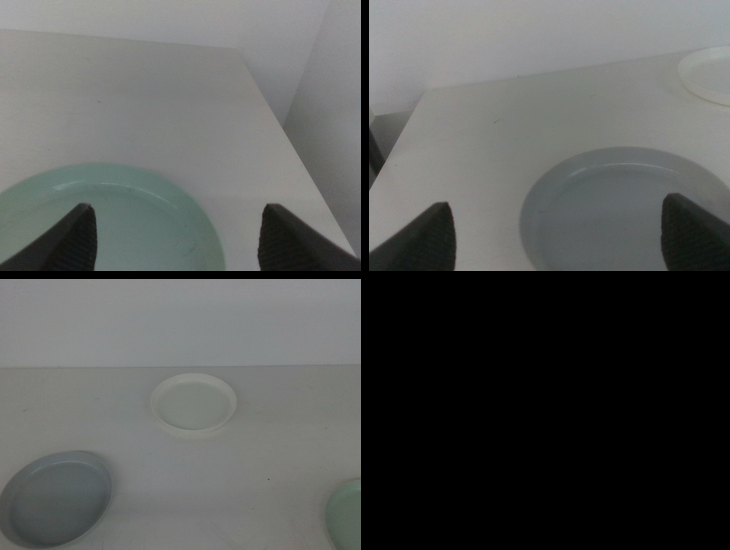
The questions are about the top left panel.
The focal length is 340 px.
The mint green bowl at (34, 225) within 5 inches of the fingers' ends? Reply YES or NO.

NO

